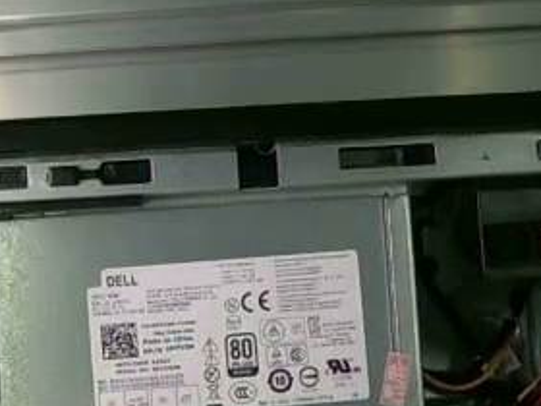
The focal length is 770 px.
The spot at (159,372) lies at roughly 211 mm from the camera.
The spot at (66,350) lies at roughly 208 mm from the camera.
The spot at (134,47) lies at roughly 381 mm from the camera.
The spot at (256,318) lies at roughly 216 mm from the camera.
